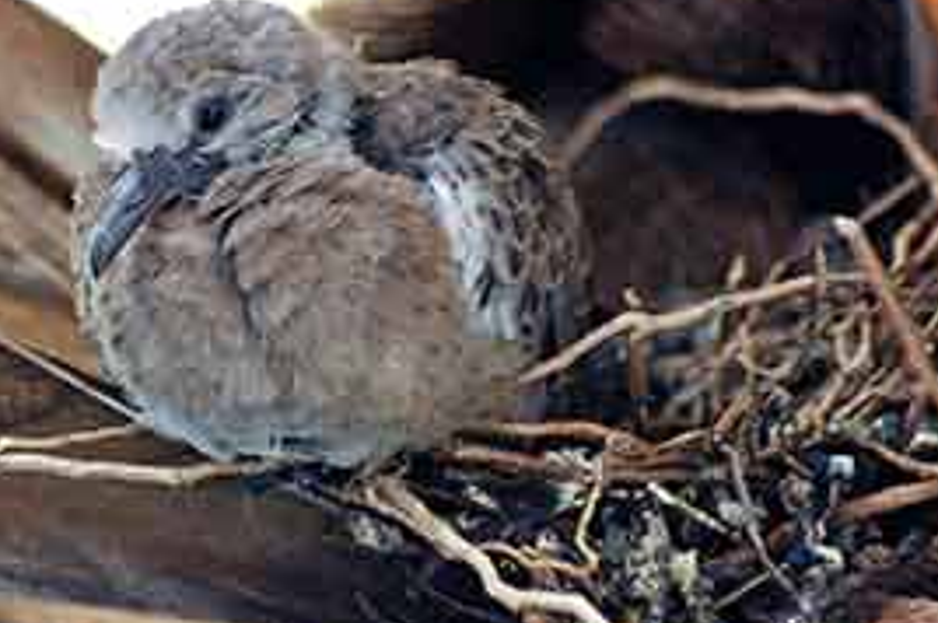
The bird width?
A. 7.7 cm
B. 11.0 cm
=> A.
